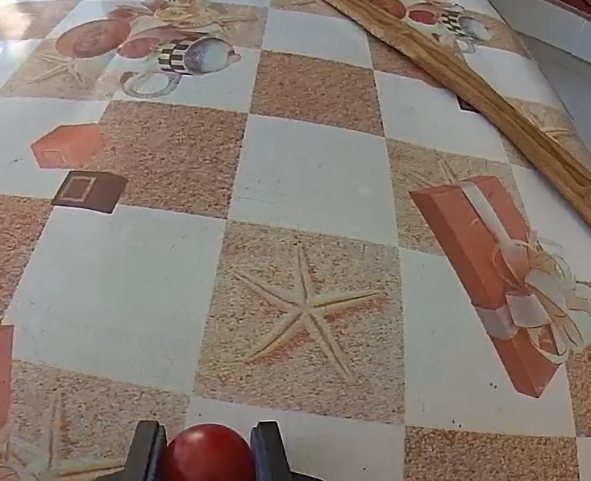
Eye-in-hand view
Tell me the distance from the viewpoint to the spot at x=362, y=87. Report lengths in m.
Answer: 0.248 m
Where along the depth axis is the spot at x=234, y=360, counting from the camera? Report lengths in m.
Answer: 0.138 m
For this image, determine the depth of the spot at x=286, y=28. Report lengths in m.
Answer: 0.283 m
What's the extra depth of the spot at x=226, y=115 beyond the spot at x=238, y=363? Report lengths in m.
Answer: 0.076 m
